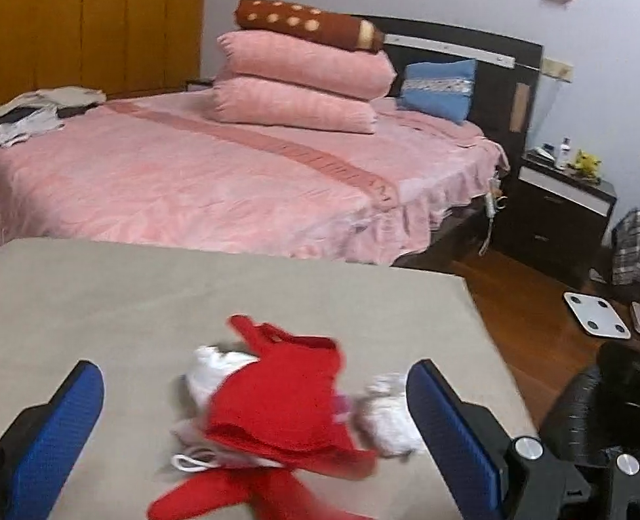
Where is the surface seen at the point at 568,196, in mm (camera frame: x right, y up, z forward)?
(1104, 270, 1512)

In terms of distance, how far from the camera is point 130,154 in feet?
3.011

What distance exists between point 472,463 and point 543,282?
181.6 centimetres

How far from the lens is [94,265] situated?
39.9 cm

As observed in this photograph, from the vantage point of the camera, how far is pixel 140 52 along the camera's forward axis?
2763 millimetres

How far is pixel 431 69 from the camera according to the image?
75.02 inches

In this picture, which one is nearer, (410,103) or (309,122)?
(309,122)

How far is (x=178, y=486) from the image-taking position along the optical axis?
0.678 feet

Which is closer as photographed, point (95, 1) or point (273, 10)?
point (273, 10)

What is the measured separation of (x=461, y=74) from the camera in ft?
5.887

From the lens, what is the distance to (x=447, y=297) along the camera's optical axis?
0.451m

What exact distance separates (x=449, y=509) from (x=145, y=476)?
0.196 meters

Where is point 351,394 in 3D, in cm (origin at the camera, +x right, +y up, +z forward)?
(2.7, -10.4, 30.3)

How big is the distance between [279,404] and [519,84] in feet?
6.964

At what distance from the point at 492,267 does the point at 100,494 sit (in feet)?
5.678

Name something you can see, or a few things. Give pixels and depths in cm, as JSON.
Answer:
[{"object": "pink bed", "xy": [220, 170], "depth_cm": 86.8}, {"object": "dark nightstand", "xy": [561, 210], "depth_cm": 155.1}, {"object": "beige table", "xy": [122, 301], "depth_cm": 35.2}, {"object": "white scale", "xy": [597, 311], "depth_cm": 142.9}]

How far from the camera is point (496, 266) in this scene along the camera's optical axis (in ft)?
5.490

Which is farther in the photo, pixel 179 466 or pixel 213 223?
pixel 213 223
